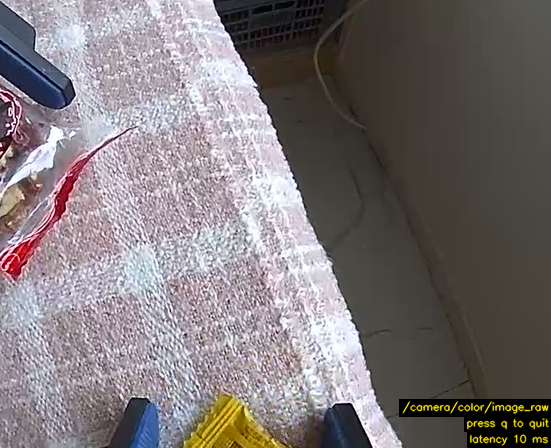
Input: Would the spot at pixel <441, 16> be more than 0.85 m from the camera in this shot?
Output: No.
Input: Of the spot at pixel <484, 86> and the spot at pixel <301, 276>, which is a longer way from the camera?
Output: The spot at pixel <484, 86>.
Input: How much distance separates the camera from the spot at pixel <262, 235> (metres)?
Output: About 0.132 m.
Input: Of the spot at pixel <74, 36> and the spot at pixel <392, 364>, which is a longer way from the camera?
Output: The spot at pixel <392, 364>.
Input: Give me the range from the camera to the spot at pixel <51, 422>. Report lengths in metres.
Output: About 0.107 m.
